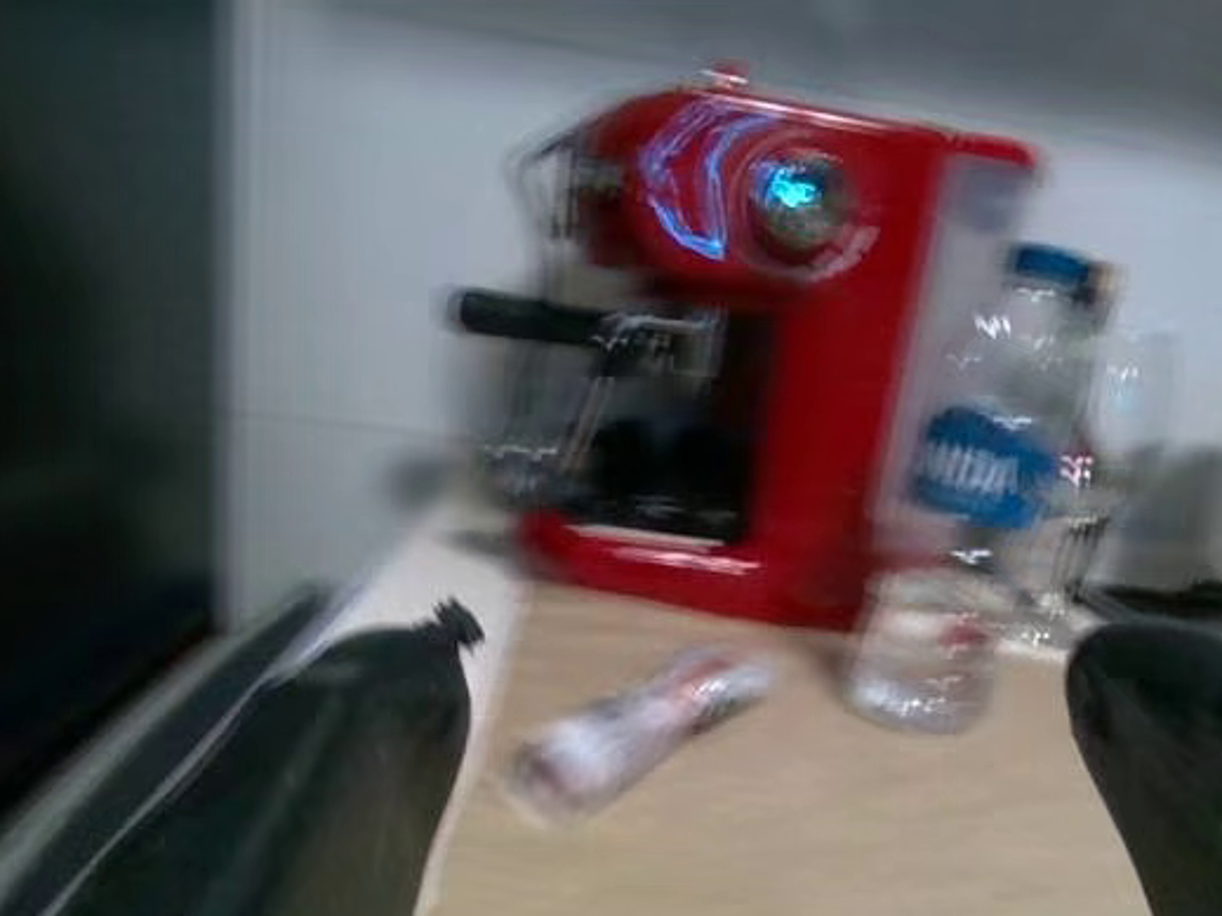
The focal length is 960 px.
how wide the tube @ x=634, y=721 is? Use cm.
Just about 3.0cm.
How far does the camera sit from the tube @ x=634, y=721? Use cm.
Somewhere near 34.6cm.
